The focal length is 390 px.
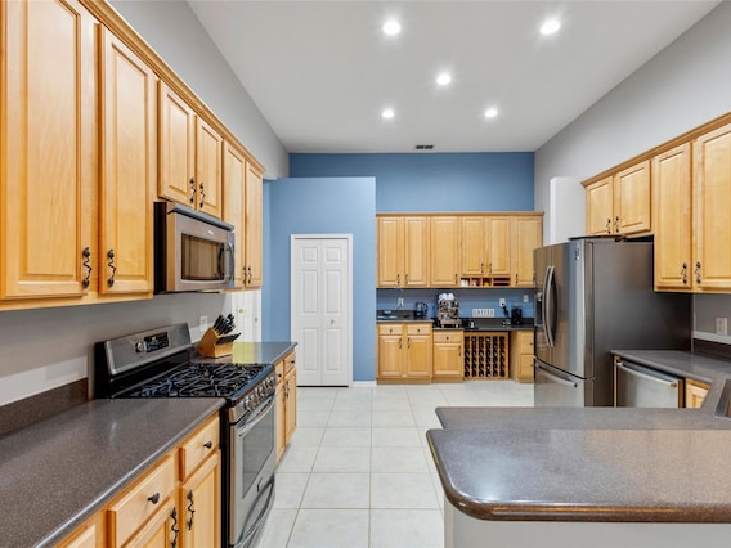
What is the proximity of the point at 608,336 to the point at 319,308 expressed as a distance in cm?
344

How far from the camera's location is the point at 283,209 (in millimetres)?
5434

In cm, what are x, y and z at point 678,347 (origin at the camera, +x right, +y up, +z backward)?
(244, -58, -305)

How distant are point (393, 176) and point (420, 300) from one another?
6.48 ft

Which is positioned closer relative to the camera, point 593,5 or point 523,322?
point 593,5

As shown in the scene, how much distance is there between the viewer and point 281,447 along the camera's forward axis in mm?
3006

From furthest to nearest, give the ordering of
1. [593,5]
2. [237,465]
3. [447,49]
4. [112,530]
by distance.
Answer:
[447,49] > [593,5] > [237,465] > [112,530]

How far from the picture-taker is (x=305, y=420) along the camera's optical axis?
4172 mm

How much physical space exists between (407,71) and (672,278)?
282 centimetres

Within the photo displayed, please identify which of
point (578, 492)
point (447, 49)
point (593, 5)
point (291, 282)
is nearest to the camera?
point (578, 492)

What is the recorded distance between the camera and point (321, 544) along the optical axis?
2.21 meters

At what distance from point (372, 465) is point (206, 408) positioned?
6.11ft

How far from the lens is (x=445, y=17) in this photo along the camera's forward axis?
2.96 m

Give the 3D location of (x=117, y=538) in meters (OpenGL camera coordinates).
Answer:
(-0.68, -0.72, -1.08)

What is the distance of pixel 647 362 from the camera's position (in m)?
2.67

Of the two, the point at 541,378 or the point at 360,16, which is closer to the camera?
the point at 360,16

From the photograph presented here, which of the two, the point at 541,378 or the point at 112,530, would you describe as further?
the point at 541,378

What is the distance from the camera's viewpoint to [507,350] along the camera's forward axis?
230 inches

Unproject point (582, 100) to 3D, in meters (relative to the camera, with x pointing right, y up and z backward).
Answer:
(2.41, 1.92, -4.37)

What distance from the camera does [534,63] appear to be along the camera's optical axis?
3.61 metres

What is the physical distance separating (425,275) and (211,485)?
4493mm

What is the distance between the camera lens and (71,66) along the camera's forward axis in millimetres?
1318

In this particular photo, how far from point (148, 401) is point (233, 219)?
1.46 meters
